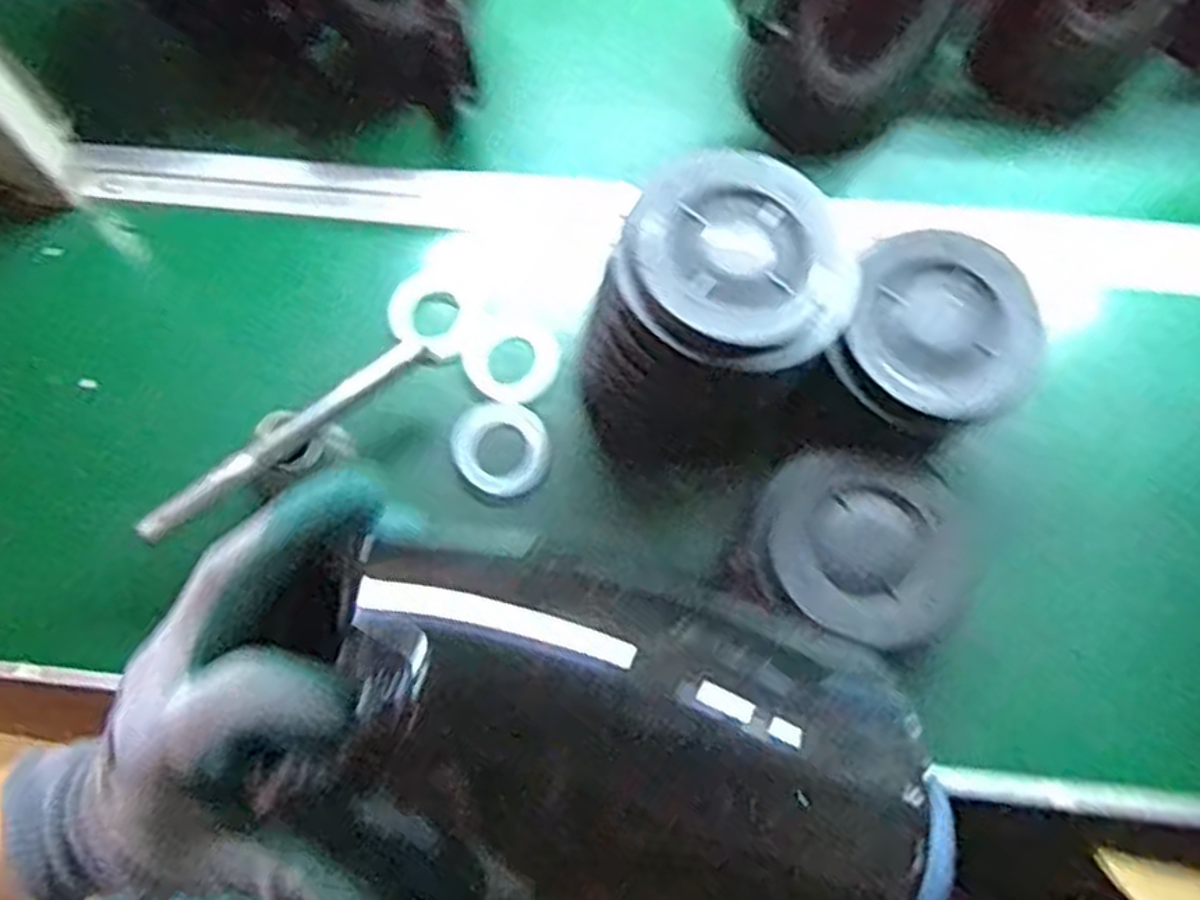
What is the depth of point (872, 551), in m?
0.542
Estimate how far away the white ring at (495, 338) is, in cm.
65.0
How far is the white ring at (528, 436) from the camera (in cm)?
63.2
